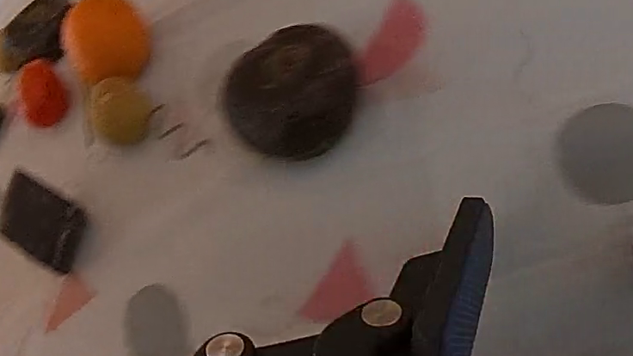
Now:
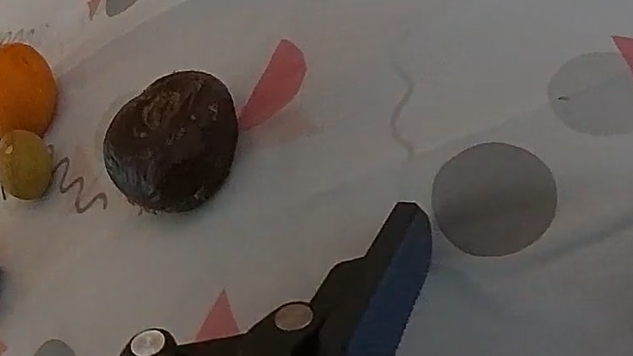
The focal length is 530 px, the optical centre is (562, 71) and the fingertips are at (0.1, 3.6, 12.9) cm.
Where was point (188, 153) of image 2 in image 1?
[317, 107]
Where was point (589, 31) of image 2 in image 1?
out of view
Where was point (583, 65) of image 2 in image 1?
out of view
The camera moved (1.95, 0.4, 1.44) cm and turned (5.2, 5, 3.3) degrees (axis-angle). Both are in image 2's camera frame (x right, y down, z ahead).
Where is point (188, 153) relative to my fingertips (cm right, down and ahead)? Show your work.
In image 1: (317, 107)
Lens distortion: too large to triangulate
Depth ≈ 11.0 cm
Right of the camera ≈ -9.6 cm
Down from the camera ≈ 2.1 cm
Offset = (right, down, depth) − fingertips = (-9.6, 2.1, 11.0) − (0.1, 3.6, 12.9) = (-9.7, -1.5, -1.9) cm
Between the fingers? no
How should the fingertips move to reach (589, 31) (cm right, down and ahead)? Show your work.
In image 1: out of view, so can't triangulate
Depth ≈ 15.8 cm
Right of the camera = (x − centre x) × depth / focal length = (589 − 562) × 15.8 / 530 = 0.8 cm
Down from the camera = (y − centre y) × depth / focal length = (31 − 71) × 15.8 / 530 = -1.2 cm
Offset = (right, down, depth) − fingertips = (0.8, -1.2, 15.8) − (0.1, 3.6, 12.9) = (0.7, -4.8, 2.9) cm
Between the fingers? no
